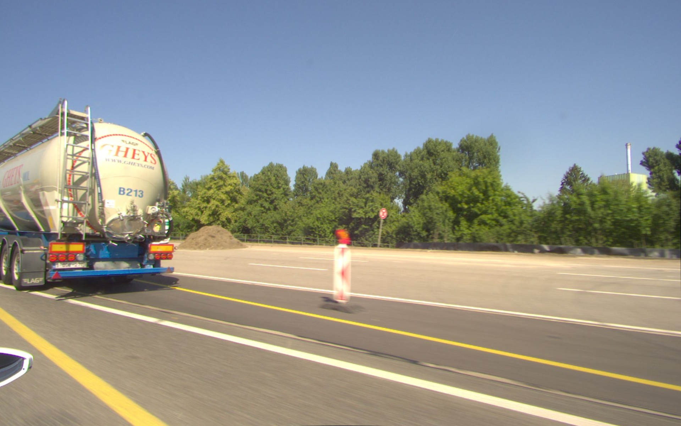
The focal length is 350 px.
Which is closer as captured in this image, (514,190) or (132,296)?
(132,296)

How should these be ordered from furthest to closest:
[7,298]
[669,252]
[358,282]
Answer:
[669,252]
[358,282]
[7,298]

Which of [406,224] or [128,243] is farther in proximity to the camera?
[406,224]

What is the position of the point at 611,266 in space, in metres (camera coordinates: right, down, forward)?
(11.89, 1.98, 15.31)

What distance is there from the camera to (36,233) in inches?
366

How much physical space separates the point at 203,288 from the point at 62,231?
344 cm

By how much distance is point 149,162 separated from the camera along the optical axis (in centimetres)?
735

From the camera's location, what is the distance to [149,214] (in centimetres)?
711

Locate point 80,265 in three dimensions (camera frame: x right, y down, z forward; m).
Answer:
(-4.92, 0.83, 6.58)

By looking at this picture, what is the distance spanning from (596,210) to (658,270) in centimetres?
1122

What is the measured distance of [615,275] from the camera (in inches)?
493

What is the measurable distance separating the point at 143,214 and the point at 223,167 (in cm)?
4173

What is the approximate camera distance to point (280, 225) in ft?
136

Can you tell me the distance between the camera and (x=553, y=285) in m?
10.6

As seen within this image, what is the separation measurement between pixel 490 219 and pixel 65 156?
29074mm

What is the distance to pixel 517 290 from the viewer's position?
32.2 ft

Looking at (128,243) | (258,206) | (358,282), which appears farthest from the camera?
(258,206)

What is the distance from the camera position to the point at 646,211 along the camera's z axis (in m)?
21.4

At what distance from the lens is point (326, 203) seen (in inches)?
1589

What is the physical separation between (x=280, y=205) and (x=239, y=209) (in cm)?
814

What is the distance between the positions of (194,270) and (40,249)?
6.42 m

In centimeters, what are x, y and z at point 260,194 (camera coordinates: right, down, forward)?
(-1050, -321, 4537)

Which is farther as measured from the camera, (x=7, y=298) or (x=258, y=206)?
(x=258, y=206)
